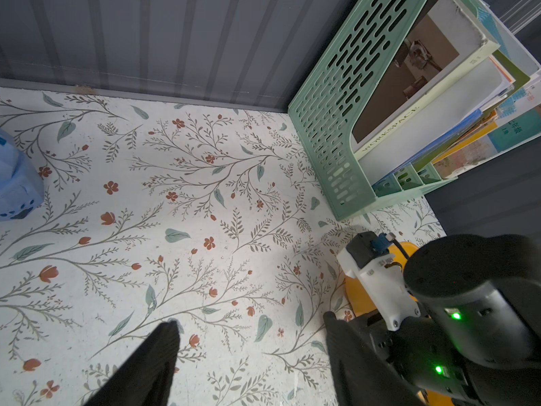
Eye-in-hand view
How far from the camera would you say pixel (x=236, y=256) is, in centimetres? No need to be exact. Approximately 31 cm.
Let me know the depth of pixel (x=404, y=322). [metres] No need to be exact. Roughly 0.23 m.
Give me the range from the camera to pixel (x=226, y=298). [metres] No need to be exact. About 0.28 m.
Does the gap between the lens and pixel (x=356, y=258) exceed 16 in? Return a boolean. False
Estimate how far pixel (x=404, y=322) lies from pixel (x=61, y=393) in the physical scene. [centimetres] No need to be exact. Straight line: 32 cm.
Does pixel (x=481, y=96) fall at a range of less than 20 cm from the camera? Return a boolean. False
